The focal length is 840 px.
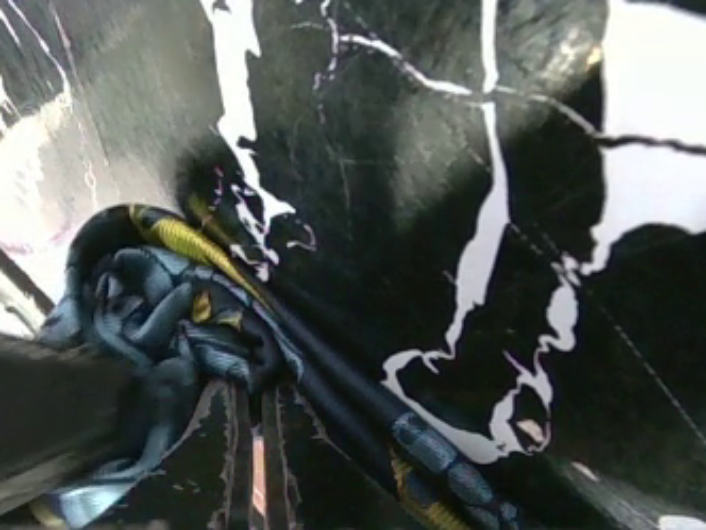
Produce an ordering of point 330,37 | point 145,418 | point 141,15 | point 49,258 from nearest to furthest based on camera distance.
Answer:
point 330,37 → point 141,15 → point 145,418 → point 49,258

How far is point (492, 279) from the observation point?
8.4 cm

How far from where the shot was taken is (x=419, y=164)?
0.080 m

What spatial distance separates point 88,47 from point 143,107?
0.013m

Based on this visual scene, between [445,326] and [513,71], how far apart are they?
0.134 ft

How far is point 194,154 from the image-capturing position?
0.119m

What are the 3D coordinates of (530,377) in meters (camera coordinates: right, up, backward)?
(0.019, -0.012, -0.091)

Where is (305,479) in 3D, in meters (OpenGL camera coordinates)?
(-0.006, -0.024, -0.094)

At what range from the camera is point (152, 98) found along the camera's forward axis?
117 mm

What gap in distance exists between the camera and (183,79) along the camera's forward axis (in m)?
0.105

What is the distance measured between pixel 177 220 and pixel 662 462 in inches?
3.41

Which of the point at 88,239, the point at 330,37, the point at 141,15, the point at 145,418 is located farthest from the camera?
the point at 88,239

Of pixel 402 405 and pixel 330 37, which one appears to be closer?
pixel 330 37

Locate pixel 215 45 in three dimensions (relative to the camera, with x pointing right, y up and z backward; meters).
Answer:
(-0.015, 0.025, -0.093)

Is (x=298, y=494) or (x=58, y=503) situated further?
(x=58, y=503)

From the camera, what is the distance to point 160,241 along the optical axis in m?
0.147

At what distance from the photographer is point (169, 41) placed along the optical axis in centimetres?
10.1

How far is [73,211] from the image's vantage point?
0.201 metres

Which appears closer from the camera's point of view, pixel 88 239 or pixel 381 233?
pixel 381 233

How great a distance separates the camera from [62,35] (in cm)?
12.6

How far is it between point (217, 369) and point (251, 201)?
0.033m

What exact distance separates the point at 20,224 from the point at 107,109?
0.513 ft

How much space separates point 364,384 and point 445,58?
70 mm
